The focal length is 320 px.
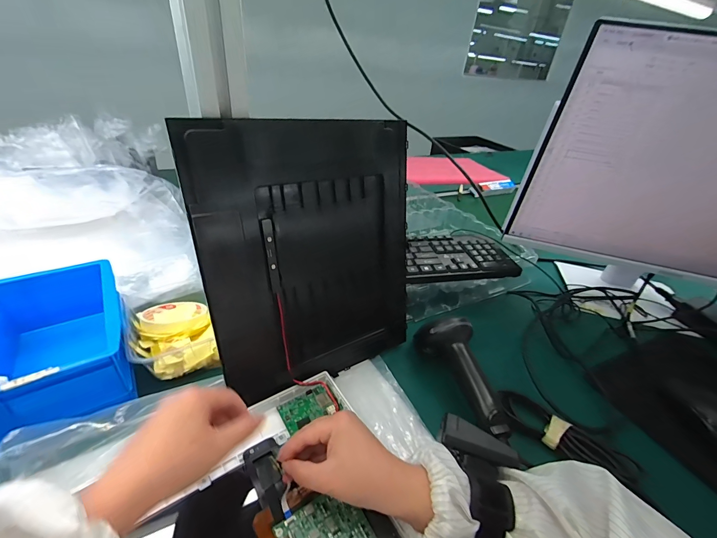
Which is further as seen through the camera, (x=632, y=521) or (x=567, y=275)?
(x=567, y=275)

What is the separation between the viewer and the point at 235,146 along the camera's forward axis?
27.2 centimetres

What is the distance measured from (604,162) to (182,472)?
65.6 cm

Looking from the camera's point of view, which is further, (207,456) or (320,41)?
(320,41)

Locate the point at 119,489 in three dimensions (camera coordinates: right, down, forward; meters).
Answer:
(-0.131, 0.121, 0.178)

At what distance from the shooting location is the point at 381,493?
24.7 cm

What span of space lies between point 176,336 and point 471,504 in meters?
0.372

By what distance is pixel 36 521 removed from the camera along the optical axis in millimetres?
146

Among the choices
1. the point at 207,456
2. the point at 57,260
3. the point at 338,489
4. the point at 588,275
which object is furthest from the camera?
the point at 588,275

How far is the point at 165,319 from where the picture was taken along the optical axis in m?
0.443

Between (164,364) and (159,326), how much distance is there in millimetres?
71

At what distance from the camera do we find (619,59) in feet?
1.518

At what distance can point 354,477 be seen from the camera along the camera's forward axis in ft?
0.816

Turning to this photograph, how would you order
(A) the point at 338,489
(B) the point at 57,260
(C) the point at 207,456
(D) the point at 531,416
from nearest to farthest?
(C) the point at 207,456
(A) the point at 338,489
(D) the point at 531,416
(B) the point at 57,260

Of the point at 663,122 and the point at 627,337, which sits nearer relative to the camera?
the point at 663,122

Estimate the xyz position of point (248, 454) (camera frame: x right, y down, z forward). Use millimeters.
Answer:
(-108, 181, 317)

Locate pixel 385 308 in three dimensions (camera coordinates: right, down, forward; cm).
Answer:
(3.6, 5.2, 43.1)

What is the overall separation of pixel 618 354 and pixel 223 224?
590 millimetres

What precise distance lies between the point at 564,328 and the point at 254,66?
0.768m

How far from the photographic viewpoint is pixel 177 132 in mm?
250

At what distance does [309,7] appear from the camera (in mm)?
580

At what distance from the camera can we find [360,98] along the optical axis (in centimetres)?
62.8

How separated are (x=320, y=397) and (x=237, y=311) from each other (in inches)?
5.85
